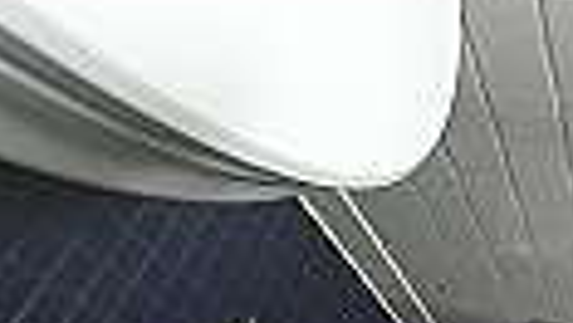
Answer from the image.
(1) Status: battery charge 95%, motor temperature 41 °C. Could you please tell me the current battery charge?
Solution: The battery charge is 95%.
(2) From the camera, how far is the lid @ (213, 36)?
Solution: 13.7 cm
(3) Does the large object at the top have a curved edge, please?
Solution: Yes, its edge is curved.
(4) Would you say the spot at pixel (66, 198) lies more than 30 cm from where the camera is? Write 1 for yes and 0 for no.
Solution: 1
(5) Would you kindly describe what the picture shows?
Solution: It shows a smooth, rounded white object that looks like a closed toilet lid and seat, with dark blue tiles and grey tiles beyond it.
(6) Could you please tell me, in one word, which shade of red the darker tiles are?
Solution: Blue
